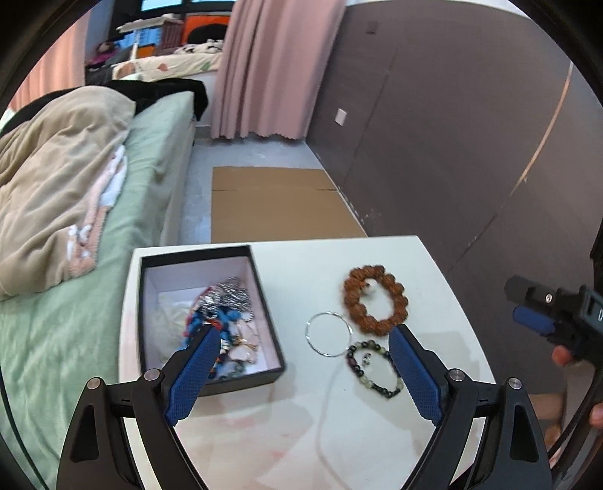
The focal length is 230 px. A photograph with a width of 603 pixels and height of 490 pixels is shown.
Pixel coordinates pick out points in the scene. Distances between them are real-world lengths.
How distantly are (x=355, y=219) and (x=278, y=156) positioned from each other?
685 millimetres

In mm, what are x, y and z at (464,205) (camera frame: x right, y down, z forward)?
(491, -171, 570)

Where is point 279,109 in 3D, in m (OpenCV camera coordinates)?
(-0.164, -1.034, 1.323)

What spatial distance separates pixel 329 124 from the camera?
1265 mm

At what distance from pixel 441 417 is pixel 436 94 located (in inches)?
36.02

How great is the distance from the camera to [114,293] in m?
0.20

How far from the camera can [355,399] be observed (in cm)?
19.3

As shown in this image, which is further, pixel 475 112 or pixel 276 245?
pixel 475 112

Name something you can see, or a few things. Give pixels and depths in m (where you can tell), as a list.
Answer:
- black box (228, 301): 0.217 m
- bed (166, 151): 0.469 m
- dark bracelet (373, 368)
- white table (377, 264)

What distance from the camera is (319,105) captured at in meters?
1.35

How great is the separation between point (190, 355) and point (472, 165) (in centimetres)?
77.2

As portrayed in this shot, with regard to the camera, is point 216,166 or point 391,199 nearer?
point 391,199

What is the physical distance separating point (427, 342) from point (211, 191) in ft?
3.53

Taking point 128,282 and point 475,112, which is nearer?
point 128,282

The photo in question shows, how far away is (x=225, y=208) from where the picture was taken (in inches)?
38.19

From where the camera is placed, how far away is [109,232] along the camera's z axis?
0.24 meters

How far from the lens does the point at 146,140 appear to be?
0.43 meters

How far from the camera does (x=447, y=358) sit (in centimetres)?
23.7
